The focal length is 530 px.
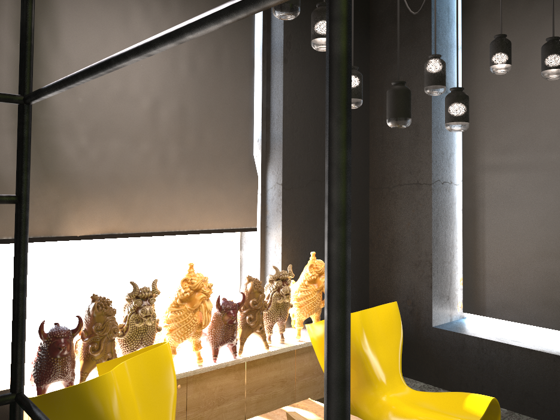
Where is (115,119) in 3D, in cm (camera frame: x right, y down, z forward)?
(-113, -62, 359)

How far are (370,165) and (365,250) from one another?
81 cm

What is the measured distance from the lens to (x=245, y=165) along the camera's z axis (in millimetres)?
4347

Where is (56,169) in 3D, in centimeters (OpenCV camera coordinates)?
(-141, -26, 332)

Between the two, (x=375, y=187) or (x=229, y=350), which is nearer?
(x=229, y=350)

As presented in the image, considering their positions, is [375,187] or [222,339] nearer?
[222,339]

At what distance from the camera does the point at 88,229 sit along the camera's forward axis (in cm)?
351

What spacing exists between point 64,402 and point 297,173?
107 inches

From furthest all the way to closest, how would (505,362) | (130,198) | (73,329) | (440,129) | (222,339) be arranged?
1. (440,129)
2. (505,362)
3. (130,198)
4. (222,339)
5. (73,329)

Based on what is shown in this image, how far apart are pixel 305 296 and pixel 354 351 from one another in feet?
2.44

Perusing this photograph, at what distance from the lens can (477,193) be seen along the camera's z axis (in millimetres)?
4690

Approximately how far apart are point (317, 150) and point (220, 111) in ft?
3.08

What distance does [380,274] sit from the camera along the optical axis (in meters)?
4.98

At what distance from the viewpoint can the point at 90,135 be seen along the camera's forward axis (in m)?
3.48

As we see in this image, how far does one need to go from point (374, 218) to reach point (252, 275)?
4.29ft

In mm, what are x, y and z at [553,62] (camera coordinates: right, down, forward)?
(1520, -818, 2903)

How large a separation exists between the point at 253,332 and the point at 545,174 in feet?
8.62

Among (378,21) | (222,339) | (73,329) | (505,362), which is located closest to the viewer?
(73,329)

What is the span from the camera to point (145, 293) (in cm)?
308

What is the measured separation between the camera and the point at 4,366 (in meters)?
3.26

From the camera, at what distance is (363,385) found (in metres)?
3.31

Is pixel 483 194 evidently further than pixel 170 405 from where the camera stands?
Yes

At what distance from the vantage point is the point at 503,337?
4.26 m
